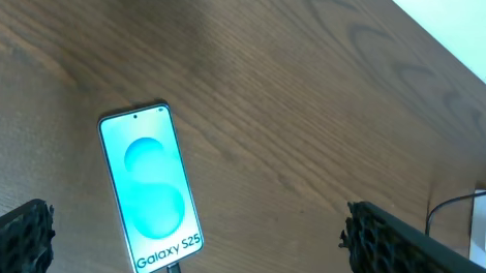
grip width for the phone at pixel column 137, row 131: 6.8 cm
camera depth of the phone at pixel column 137, row 131: 31.0 cm
the phone at pixel column 137, row 131 length: 14.5 cm
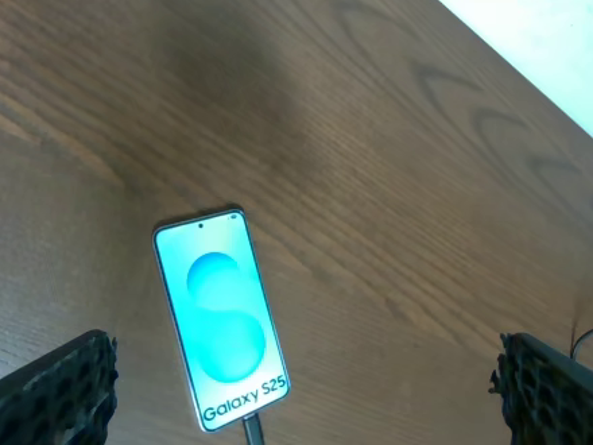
camera depth of the phone at pixel column 204, row 248: 31.5 cm
